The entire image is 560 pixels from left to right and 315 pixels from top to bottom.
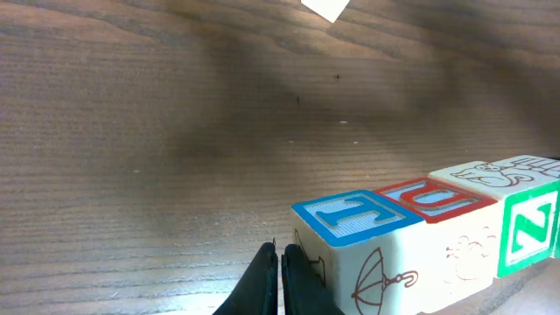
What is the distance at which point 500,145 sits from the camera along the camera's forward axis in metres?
0.252

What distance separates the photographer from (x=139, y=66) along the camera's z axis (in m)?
0.180

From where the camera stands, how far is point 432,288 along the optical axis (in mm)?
83

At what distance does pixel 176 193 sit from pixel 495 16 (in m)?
0.328

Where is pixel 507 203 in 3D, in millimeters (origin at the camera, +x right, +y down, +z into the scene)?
(71, 14, 89)

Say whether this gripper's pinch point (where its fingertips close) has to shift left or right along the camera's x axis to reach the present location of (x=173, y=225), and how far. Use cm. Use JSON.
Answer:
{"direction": "left", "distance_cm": 6.6}

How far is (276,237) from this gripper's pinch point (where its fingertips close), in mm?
97

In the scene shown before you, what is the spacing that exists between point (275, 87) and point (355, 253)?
0.152 meters

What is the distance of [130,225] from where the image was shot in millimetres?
168

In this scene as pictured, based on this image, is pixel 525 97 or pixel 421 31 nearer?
pixel 421 31

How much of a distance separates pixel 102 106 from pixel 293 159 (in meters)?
0.125

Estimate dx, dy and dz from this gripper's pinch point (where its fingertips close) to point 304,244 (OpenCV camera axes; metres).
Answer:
(0.008, -0.008, -0.009)

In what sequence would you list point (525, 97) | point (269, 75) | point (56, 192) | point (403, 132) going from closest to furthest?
point (56, 192) < point (269, 75) < point (403, 132) < point (525, 97)

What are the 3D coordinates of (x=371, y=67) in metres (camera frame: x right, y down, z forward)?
(0.071, -0.072, 0.226)

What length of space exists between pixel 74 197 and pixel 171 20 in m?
0.126

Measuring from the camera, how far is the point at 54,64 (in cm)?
16.8

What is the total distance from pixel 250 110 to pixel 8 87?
13.9 cm

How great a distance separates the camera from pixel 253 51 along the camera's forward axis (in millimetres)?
201

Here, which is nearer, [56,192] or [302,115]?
[56,192]

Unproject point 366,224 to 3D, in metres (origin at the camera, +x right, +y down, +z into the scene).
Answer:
(0.023, 0.018, 0.079)

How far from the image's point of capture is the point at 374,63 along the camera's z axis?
0.746 ft

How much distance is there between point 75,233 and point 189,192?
0.066m

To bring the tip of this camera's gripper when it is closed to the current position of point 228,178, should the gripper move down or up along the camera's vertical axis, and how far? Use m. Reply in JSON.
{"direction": "up", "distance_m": 0.021}

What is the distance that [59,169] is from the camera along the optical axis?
162mm

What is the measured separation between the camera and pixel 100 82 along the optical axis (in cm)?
17.3

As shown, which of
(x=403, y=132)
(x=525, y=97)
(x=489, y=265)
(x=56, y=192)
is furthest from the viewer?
(x=525, y=97)
